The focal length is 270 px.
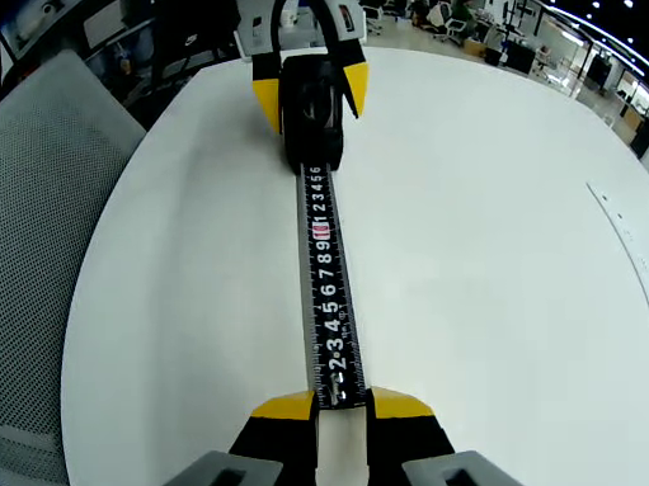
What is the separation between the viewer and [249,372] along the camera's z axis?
0.425 ft

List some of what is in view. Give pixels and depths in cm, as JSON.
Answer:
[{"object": "case", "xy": [309, 105], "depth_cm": 17.4}, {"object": "numbered blade", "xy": [327, 298], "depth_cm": 14.2}]

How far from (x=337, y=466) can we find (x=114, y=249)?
0.230 metres

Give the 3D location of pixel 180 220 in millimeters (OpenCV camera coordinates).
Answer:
(-114, -20, 193)

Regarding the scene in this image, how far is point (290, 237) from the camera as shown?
0.179m

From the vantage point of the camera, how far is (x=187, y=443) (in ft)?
0.340

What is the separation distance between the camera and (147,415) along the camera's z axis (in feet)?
0.363

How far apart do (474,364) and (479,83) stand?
0.495 metres

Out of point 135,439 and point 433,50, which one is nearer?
point 135,439

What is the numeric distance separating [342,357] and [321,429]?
4.0 cm

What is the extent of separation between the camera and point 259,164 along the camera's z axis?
226 mm

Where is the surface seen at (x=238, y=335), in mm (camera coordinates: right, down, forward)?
(-49, 52, 141)

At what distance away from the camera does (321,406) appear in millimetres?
107

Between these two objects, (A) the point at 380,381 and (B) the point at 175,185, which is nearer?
(A) the point at 380,381

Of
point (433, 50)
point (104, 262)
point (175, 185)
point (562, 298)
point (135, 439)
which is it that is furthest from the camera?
point (433, 50)

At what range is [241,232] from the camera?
7.19 inches

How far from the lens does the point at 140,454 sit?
0.310 ft

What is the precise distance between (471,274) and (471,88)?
0.381m
